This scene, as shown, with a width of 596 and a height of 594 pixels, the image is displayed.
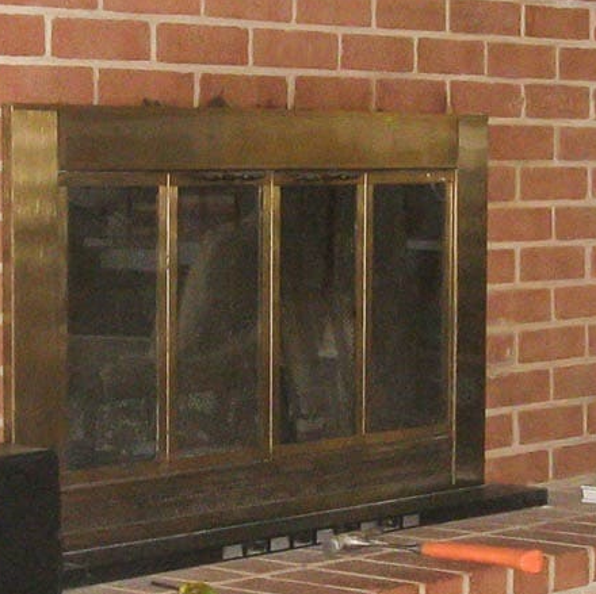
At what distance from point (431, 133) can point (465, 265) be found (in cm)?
23

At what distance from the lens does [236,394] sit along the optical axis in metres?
2.97

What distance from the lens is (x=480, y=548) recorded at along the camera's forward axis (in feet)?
9.43

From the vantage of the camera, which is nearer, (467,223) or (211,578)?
(211,578)

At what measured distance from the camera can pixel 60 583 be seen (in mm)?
2562

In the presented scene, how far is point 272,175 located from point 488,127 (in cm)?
53

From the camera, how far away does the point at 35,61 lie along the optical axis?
8.90 ft

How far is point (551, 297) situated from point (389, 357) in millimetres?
458

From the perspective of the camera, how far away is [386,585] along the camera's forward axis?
9.00ft

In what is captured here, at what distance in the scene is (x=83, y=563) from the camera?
8.76 ft

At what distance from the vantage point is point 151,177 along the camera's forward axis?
2801 millimetres

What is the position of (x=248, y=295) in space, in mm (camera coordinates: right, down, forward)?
(-73, -2, 2959)

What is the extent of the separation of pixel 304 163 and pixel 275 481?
0.48 metres

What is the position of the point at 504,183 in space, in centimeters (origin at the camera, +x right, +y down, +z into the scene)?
(35, -19, 342)

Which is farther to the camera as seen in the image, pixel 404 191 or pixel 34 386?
pixel 404 191

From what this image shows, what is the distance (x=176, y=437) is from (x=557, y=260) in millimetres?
941

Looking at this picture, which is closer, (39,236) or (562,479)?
(39,236)

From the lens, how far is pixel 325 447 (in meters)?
3.09

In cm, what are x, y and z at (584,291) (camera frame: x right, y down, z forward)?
(51, -1, 359)

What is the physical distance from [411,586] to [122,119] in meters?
0.75

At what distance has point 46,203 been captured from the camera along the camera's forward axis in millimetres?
2692
